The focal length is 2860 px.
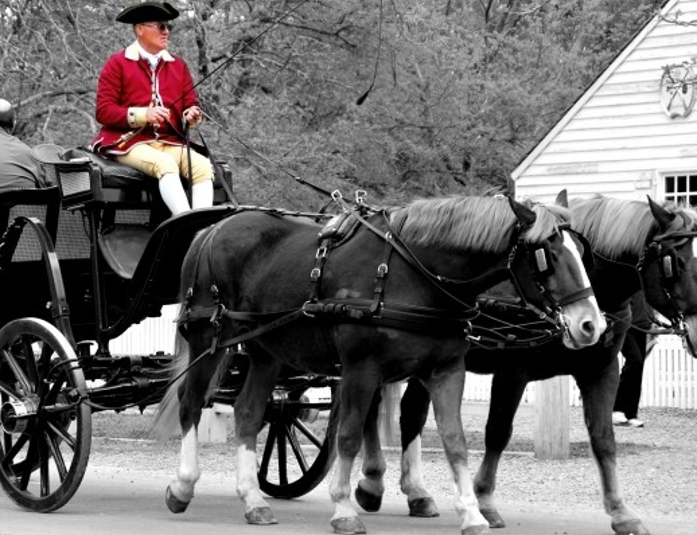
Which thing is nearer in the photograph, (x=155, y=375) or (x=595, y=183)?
(x=155, y=375)

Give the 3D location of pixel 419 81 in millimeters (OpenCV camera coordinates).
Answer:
(1382, -3646, 55888)

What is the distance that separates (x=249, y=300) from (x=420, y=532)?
2.15 metres

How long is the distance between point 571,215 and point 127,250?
178 inches

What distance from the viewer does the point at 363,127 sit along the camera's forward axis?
5358 centimetres

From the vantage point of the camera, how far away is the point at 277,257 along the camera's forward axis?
18.2 meters

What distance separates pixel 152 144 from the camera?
2010 centimetres

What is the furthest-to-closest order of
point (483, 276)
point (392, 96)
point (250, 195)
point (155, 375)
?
point (392, 96) → point (250, 195) → point (155, 375) → point (483, 276)

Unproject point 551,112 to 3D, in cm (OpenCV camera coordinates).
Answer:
(449, -345, 6336)

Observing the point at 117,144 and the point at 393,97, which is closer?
the point at 117,144

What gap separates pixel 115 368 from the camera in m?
19.3

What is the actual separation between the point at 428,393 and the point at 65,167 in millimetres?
3330

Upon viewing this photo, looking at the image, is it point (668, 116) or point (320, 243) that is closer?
point (320, 243)

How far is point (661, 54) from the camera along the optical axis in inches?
1920

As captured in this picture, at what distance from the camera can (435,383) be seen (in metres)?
16.3

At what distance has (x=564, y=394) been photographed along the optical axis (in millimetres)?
25664

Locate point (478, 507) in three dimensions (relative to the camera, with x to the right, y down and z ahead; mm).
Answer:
(755, 1396, 16618)

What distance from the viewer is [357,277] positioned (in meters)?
16.8

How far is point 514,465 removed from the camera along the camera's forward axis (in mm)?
25261

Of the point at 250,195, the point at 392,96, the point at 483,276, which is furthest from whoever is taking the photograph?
the point at 392,96

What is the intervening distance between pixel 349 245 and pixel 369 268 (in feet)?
1.27

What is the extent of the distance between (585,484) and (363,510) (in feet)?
12.8

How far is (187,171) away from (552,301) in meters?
5.12
